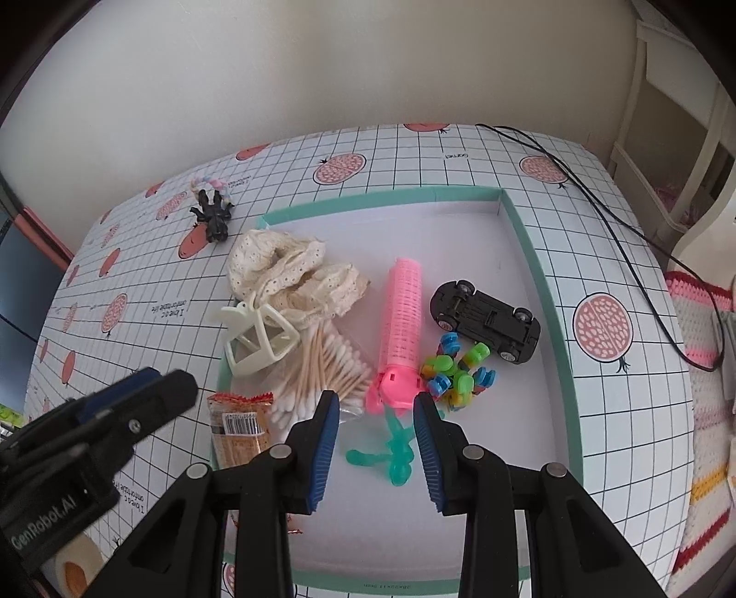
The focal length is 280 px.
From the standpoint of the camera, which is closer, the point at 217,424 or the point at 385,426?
the point at 217,424

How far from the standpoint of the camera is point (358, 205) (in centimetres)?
24.2

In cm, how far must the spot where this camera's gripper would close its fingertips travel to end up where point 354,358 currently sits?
5.0

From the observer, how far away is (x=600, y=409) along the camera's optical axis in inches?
5.83

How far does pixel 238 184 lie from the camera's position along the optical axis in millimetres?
344

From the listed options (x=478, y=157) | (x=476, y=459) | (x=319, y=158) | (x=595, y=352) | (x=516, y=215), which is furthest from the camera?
(x=319, y=158)

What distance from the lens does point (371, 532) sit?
0.141 metres

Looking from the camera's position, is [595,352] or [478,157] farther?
[478,157]

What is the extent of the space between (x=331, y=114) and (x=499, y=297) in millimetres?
410

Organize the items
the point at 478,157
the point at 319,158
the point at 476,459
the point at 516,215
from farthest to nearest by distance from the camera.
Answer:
1. the point at 319,158
2. the point at 478,157
3. the point at 516,215
4. the point at 476,459

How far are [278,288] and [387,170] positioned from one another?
204 millimetres

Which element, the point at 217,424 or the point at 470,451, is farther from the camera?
the point at 217,424

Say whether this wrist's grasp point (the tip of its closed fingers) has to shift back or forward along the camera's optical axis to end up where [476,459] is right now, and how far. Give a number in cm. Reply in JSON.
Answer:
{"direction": "back", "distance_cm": 5.8}

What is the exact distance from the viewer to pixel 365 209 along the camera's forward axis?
245mm

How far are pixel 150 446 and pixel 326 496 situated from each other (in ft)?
0.600

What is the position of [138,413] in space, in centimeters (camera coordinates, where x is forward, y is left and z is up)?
(7.8, 9.2, -3.6)

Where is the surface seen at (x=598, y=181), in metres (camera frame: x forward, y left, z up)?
(0.247, -0.293, 0.183)

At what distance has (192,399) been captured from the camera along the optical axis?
108 mm

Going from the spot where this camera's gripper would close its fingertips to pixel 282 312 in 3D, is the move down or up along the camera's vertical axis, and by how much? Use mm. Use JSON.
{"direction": "up", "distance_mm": 43}

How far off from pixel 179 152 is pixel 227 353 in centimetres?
57.0

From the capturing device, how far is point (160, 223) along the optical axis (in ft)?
1.163

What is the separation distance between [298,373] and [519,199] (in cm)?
26.4

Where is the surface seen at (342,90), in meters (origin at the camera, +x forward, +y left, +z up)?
(0.338, 0.049, 0.369)

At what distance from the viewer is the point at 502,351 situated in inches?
6.20

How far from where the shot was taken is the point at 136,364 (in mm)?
232

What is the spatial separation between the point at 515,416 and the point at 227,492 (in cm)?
16.5

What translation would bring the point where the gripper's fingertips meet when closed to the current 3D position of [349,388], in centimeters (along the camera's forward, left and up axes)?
(3.9, 1.6, -0.4)
